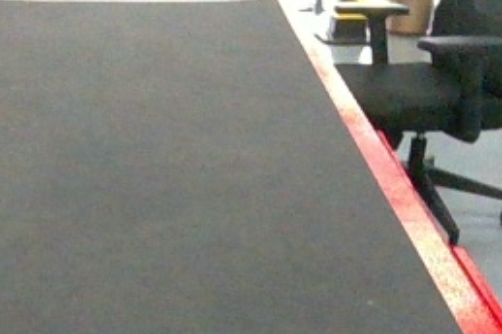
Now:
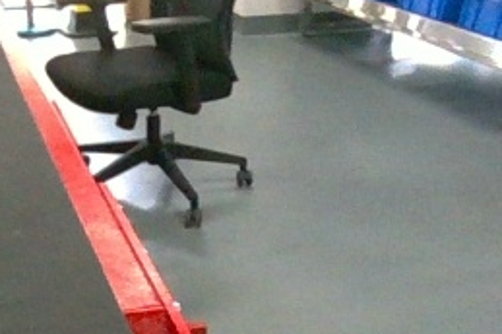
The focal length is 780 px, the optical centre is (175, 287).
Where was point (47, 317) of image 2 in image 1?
out of view
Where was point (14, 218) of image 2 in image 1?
[358, 280]
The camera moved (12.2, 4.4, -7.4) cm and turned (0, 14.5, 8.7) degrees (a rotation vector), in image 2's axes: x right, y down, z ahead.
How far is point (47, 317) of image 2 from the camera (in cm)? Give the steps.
Same point in image 1: out of view, so can't triangulate
Estimated depth ≈ 52.7 cm
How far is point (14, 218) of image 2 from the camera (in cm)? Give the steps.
Same point in image 1: (358, 280)
Lens distortion: small
Without the rotation = (358, 280) rotated by (0, -14.5, -8.7) degrees = (155, 268)
Parallax in x = 155 − 14 = 141 px
Pixels from centre = 155 − 175 = -20 px
Depth = (focal length × move right − pixels from centre × move ahead) ÷ parallax = (780 × 12.2 − (-20) × (-7.4)) ÷ 141 = (9516 − 148) ÷ 141 = 9368 ÷ 141 = 66.4 cm
